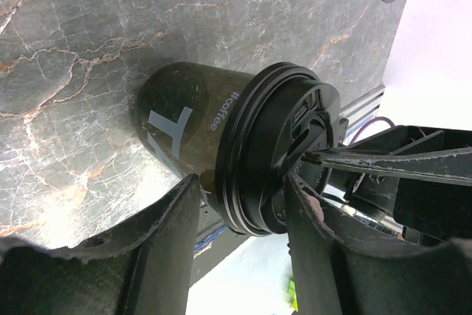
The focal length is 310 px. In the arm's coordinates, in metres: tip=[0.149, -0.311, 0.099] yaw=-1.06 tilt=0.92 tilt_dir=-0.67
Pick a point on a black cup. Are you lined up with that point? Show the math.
Black cup: at (230, 123)
Spot straight below the gripper: (159, 138)
Gap right in the image ~ -0.003 m
Gap up in the image ~ 0.033 m
Image right, in the arm's axes = (cos(yaw), sin(yaw)) = (cos(-1.06), sin(-1.06)) = (0.489, -0.872)
Image up, in the arm's axes = (-sin(yaw), cos(yaw)) = (0.872, 0.489)
Move = gap right * image right + gap up * image up = -0.003 * (0.489, -0.872) + 0.033 * (0.872, 0.489) = (0.027, 0.019) m
Goal = tip + move = (0.149, -0.311) + (0.027, 0.019) = (0.176, -0.292) m
Length of the move = sqrt(0.027**2 + 0.019**2) = 0.033 m
Lined up (within 0.02 m)? 0.033 >= 0.02, so no
